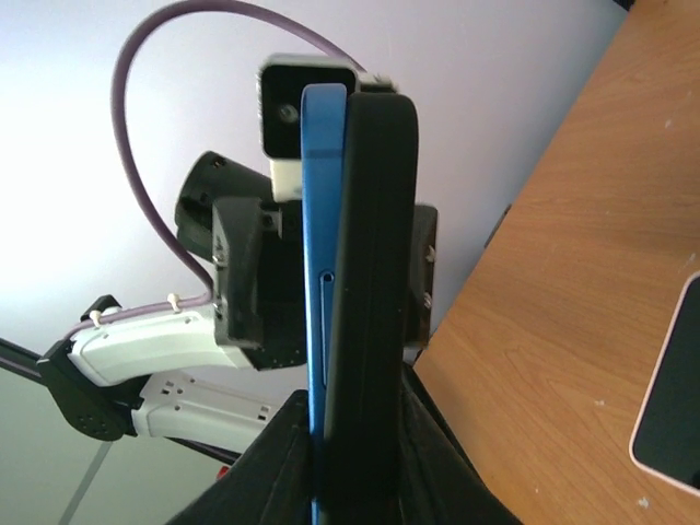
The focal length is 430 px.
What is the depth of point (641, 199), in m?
0.42
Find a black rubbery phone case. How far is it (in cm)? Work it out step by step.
Position in the image: (380, 166)
Endpoints: (333, 304), (403, 309)
Apparent span = sqrt((403 - 333)^2 + (309 - 304)^2) = 70 px
Physical span: about 1.1 cm
Depth = focal length * physical span / apparent span = 430 * 1.1 / 70 = 6.8 cm
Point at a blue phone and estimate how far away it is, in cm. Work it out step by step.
Position in the image: (324, 101)
Endpoints: (323, 84), (323, 418)
Apparent span = 418 - 84 = 334 px
Physical span: about 5.7 cm
Depth = focal length * physical span / apparent span = 430 * 5.7 / 334 = 7.3 cm
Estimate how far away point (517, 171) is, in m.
0.74
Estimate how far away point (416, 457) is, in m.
0.07
